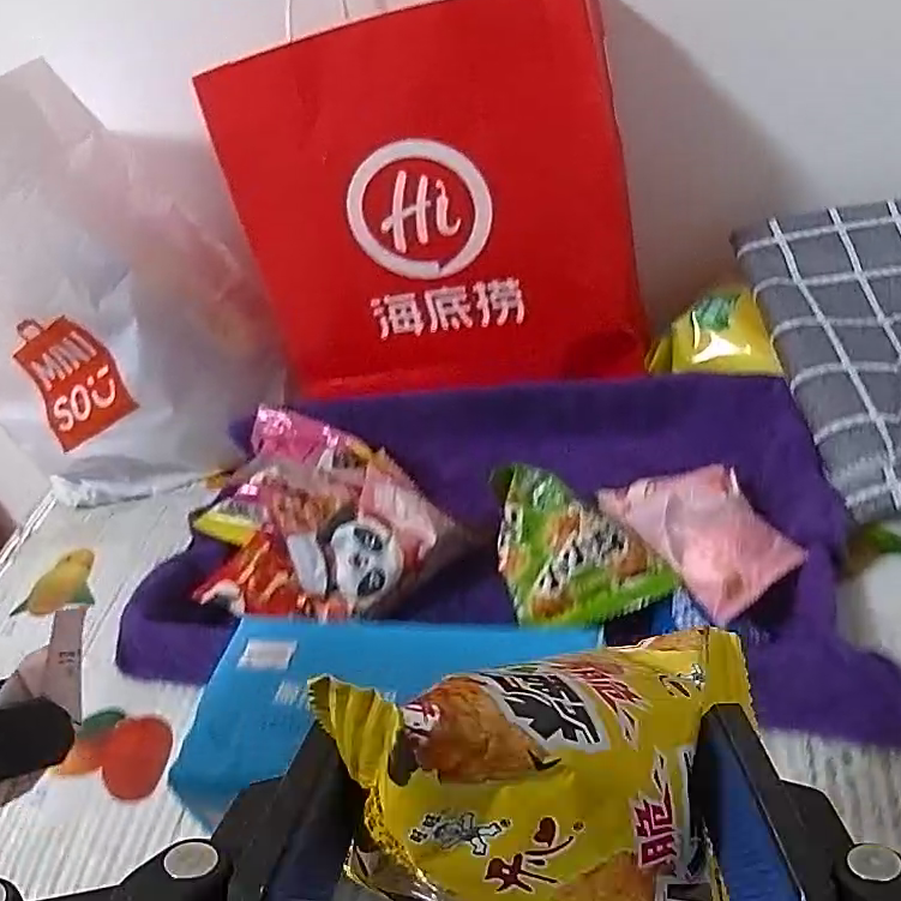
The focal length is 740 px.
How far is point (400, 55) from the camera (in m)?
0.324
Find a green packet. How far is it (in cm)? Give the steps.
Pixel: (568, 560)
Edges: (498, 548), (638, 537)
Apparent size = √((638 − 498)² + (548 − 537)²) = 140 px
Real size ≈ 6.2 cm
Distance from the camera = focal length × real size ÷ apparent size = 740 × 6.2 ÷ 140 = 32.8 cm
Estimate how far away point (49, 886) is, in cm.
26.4
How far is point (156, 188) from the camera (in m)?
0.413
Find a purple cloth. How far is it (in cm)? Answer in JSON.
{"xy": [594, 431], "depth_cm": 43.8}
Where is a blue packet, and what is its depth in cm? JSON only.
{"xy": [254, 712], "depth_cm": 25.5}
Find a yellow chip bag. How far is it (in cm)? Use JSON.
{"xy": [528, 799], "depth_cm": 9.4}
